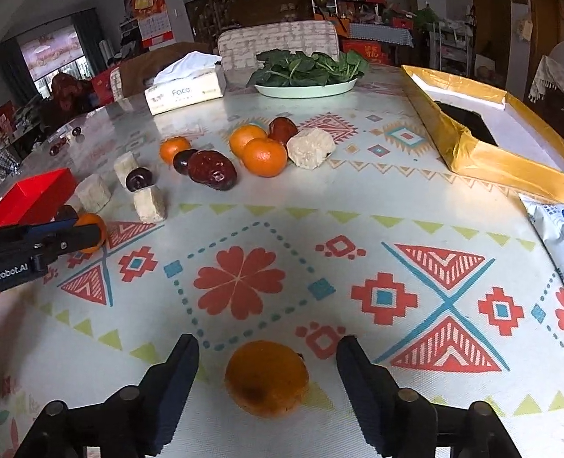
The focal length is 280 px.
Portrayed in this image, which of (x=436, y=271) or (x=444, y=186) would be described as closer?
(x=436, y=271)

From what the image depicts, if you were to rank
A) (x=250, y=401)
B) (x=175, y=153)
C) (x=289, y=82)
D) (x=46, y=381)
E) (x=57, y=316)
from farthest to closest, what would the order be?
(x=289, y=82) → (x=175, y=153) → (x=57, y=316) → (x=46, y=381) → (x=250, y=401)

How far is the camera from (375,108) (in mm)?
336

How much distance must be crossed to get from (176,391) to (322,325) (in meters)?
0.08

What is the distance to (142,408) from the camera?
57mm

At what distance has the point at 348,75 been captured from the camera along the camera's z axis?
1.180 feet

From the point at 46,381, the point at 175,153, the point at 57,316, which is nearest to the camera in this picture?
the point at 46,381

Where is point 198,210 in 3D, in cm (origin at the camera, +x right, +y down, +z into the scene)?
(-6.6, -1.5, 21.2)

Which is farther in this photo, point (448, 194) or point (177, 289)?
point (448, 194)

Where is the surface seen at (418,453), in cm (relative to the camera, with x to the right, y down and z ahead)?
(3.5, 5.2, 4.3)

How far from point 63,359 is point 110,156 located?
0.32m

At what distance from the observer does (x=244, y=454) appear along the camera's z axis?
0.09 m

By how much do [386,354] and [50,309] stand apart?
24.3 centimetres

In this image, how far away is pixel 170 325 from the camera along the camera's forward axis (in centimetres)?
14.0

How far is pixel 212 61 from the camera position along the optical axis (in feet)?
1.42

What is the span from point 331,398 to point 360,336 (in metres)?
0.04

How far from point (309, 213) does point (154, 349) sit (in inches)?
5.29

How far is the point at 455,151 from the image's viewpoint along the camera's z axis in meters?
0.20

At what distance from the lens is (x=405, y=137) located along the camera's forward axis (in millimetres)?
269

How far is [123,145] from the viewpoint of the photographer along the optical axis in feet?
1.21

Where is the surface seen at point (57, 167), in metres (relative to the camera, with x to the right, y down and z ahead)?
(-0.444, -0.145, 0.405)

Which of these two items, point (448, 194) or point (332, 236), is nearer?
point (332, 236)

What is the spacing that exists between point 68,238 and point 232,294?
125 mm
